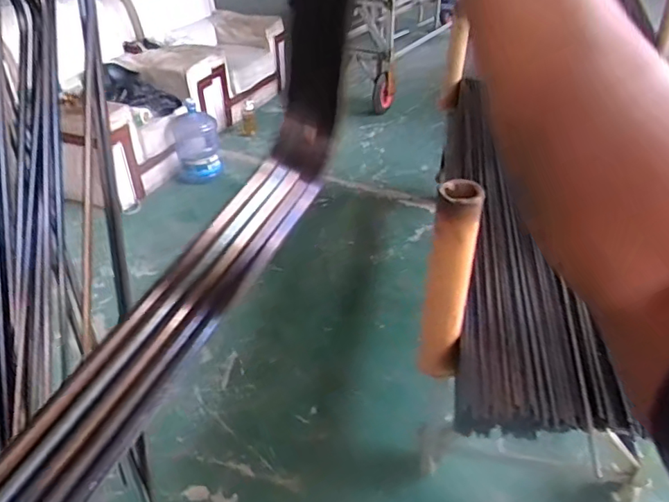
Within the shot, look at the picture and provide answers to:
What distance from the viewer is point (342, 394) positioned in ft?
7.069

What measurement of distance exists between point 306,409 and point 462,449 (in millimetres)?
583

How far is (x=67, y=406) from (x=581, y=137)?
13.12 inches

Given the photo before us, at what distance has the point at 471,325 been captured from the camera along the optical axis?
1285mm

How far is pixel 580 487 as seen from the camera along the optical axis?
1.501 meters

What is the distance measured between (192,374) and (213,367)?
8.1cm

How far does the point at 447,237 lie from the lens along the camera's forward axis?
111.5 cm

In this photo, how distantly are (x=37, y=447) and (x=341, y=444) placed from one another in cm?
180.8

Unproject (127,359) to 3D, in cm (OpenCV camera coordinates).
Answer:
(-11.8, 6.2, 31.2)

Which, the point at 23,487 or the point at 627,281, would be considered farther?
the point at 627,281

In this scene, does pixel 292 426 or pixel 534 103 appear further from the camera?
pixel 292 426

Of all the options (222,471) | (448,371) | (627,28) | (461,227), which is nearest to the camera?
(627,28)

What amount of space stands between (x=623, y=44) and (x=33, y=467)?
34.7 cm

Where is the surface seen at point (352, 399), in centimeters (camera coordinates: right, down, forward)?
(6.9, 56.8, 210.4)

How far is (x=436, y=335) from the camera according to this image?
4.284ft

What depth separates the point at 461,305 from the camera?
1241mm

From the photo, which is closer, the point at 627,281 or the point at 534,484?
the point at 627,281

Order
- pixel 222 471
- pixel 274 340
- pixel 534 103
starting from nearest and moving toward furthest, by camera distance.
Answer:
1. pixel 534 103
2. pixel 222 471
3. pixel 274 340

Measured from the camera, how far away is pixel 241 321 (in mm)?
2474

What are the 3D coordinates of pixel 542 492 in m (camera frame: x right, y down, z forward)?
(0.587, 0.681, 1.546)

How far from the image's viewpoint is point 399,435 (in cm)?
186.5

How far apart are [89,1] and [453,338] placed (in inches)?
39.91

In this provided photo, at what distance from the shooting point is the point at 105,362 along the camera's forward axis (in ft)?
1.006
